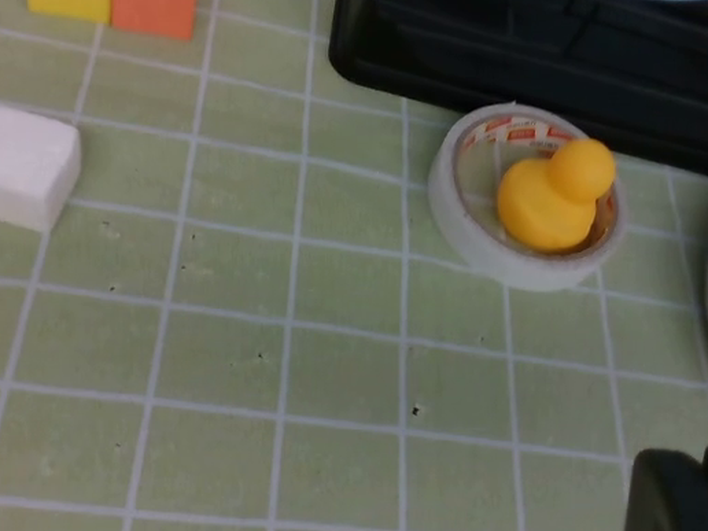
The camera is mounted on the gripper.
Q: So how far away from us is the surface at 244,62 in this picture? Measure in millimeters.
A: 427mm
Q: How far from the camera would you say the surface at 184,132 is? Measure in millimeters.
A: 393mm
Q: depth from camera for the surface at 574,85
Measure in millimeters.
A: 440mm
